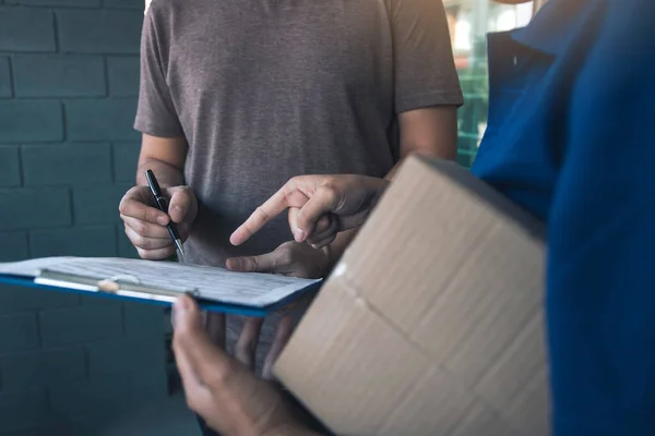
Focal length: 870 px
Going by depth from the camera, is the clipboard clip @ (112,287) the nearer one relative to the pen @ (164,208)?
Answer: Yes
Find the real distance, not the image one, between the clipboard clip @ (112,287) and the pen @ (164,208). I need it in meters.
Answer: Around 0.333 meters
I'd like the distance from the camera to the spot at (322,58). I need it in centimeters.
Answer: Around 123.2 centimeters
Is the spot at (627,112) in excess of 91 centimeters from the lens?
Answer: No
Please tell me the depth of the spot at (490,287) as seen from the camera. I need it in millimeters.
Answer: Around 712 millimeters
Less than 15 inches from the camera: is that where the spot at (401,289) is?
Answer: No
